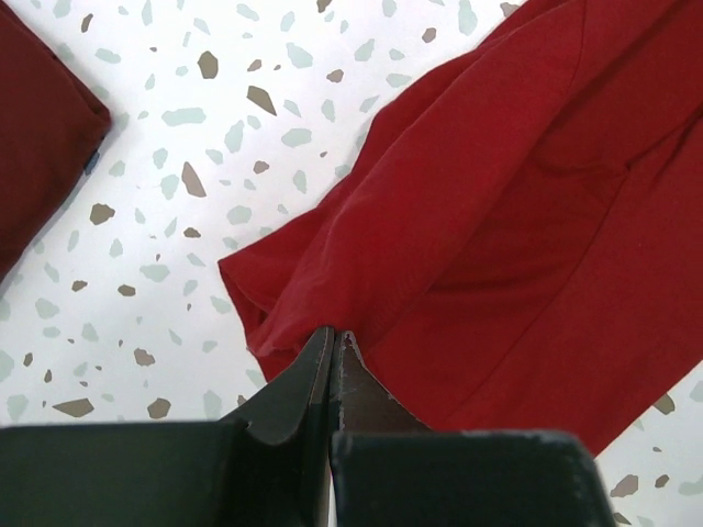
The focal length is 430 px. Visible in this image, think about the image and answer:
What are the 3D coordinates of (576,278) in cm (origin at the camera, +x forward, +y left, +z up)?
(26.9, -13.7, -0.7)

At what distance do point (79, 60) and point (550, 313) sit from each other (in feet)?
1.210

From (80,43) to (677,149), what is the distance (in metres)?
0.405

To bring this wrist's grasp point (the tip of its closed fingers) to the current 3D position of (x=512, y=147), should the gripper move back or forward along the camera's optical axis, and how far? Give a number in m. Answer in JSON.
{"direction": "forward", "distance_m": 0.048}

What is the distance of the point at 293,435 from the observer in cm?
6.3

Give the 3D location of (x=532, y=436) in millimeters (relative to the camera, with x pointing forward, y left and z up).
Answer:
(34, -14, -13)

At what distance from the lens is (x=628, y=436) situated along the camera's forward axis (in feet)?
0.906

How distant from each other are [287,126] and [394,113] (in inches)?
2.90

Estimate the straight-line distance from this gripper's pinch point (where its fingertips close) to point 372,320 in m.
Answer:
0.020

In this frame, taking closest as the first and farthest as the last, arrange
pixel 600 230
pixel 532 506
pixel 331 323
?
pixel 532 506, pixel 331 323, pixel 600 230

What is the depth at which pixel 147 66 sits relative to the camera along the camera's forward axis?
29.7 centimetres

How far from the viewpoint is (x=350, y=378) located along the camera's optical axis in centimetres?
9.8

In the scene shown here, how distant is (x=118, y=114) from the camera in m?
0.302

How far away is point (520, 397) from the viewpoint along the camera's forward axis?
0.276 meters

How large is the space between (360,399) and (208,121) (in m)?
0.266

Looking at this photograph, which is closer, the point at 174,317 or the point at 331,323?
the point at 331,323

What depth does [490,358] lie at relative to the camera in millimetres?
277

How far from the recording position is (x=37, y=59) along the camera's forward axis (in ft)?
0.933

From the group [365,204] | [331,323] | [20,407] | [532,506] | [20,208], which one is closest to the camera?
[532,506]

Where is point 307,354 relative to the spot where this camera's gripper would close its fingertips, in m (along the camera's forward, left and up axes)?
(-0.033, 0.006, 0.001)

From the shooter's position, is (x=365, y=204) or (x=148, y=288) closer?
(x=365, y=204)

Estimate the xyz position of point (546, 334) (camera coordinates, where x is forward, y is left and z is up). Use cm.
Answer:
(27.2, -12.0, -4.3)

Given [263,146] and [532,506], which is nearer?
[532,506]

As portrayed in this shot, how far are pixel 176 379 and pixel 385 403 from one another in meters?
0.269

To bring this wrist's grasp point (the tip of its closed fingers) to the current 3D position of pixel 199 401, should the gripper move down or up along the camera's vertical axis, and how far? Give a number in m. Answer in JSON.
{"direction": "down", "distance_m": 0.072}

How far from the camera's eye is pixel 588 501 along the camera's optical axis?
0.100 feet

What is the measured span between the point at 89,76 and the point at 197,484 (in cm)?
36.0
